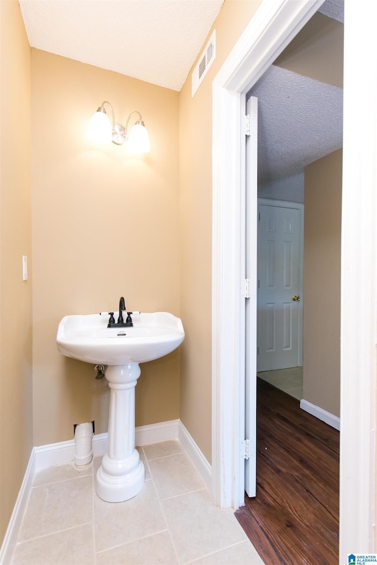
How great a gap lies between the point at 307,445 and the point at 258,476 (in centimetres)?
54

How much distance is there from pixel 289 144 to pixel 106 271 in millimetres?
1729

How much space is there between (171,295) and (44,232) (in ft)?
2.89

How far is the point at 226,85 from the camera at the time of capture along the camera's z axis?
124 cm

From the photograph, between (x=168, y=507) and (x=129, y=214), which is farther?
(x=129, y=214)

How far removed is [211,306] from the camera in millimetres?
1410

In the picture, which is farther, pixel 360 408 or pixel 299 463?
pixel 299 463

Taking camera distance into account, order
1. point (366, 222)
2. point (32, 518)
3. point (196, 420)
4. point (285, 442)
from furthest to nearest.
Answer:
point (285, 442) > point (196, 420) > point (32, 518) > point (366, 222)

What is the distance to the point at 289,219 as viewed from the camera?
3490 mm

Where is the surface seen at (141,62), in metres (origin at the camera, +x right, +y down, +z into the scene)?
(-0.28, -1.34, 1.62)

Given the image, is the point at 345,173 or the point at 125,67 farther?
the point at 125,67

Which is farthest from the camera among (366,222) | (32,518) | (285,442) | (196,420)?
(285,442)

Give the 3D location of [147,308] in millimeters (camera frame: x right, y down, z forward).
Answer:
(-278, 178, 1820)

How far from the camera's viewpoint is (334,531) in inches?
47.3

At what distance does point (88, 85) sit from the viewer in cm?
166

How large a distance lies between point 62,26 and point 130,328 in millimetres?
1672

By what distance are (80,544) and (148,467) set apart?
523 mm

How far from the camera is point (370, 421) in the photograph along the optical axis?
23.7 inches

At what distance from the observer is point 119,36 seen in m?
1.46

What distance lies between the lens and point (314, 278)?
2.38 meters

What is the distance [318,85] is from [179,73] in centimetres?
84

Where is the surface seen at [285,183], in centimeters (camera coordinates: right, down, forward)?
(108, -109, 296)

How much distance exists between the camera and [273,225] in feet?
11.2
